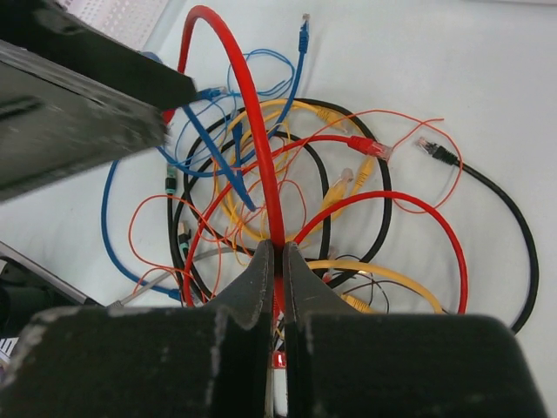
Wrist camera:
Operator: From this vantage point, how far off is pixel [132, 185]? Reply in plain English.
Robot: 18.5 inches, roughly.
Operator: Which sits in front relative to the camera, pixel [442, 70] or pixel [47, 83]? Reply in plain English.
Robot: That's pixel [47, 83].
Operator: I'm wondering how far pixel [93, 57] is from pixel [132, 185]. Reply in plain English.
Robot: 12.4 inches or so.
Operator: which is deeper pixel [411, 131] or pixel [93, 57]
Reply in plain English.
Robot: pixel [411, 131]
Operator: Find the distance between pixel [411, 131] and pixel [47, 83]. Reply in plain English.
Robot: 13.8 inches or so.
Operator: What depth would a depth sensor at the camera report for pixel [441, 268]? Reply in plain English.
Robot: The depth is 13.1 inches.
